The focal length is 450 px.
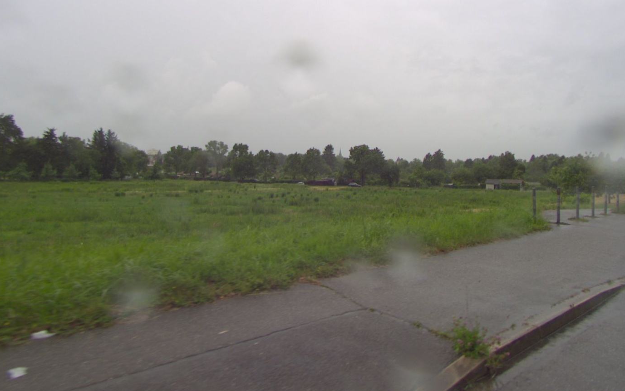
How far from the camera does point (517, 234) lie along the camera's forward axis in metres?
9.74

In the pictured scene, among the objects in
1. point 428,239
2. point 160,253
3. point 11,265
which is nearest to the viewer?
point 428,239

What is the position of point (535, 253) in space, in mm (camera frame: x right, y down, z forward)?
(3782, 928, 8036)

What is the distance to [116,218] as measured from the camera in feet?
109

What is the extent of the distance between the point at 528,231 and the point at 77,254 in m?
16.6

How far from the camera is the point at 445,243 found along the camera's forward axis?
25.5 feet

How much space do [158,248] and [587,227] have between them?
56.5 feet

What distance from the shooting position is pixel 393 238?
759 cm

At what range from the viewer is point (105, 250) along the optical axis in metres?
19.4

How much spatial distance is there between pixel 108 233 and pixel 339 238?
21806 millimetres

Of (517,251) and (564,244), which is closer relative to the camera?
(517,251)

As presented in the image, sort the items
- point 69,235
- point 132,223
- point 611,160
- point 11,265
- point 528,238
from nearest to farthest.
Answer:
point 528,238
point 11,265
point 69,235
point 132,223
point 611,160

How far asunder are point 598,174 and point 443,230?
2164 inches

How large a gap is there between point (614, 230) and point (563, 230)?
5.31ft

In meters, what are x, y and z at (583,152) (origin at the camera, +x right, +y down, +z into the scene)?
(31.94, -5.02, 55.71)

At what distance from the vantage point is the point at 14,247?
19.4 meters

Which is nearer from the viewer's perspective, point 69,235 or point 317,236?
point 317,236

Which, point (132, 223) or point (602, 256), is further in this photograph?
point (132, 223)

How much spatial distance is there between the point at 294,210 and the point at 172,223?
57.4 feet

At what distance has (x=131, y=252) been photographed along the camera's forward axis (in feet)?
61.3

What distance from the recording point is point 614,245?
9610 mm

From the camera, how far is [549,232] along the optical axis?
10.7 meters

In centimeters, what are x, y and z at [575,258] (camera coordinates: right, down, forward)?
(446, 100, 810)
